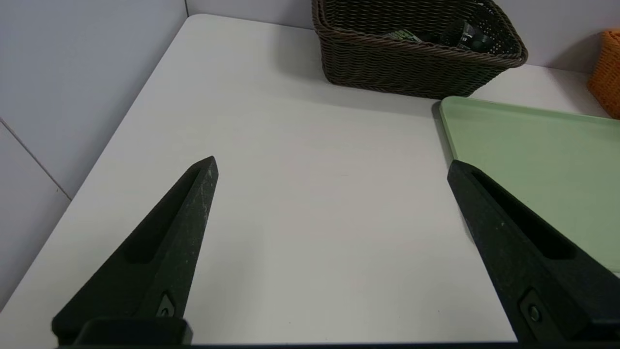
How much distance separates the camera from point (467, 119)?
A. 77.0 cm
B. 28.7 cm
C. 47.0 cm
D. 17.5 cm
C
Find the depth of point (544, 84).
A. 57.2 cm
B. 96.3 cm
A
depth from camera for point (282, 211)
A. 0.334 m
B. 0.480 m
A
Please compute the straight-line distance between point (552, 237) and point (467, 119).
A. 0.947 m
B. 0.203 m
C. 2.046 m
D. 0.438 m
D
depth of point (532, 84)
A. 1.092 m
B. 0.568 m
B
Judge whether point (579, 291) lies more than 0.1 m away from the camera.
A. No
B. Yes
A
